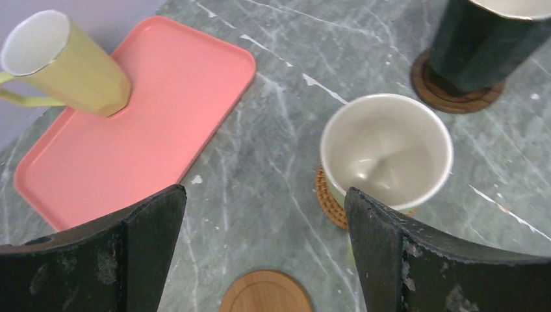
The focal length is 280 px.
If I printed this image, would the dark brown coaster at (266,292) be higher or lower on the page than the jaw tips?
lower
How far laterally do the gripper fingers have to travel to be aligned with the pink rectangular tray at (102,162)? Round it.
left by 22 centimetres
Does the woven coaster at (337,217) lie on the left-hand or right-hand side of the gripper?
right
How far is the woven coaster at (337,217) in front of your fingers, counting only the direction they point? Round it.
5 centimetres
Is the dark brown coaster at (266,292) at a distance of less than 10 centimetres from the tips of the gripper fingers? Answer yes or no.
no
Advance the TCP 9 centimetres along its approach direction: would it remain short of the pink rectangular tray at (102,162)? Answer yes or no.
yes
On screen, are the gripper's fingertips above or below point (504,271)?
above
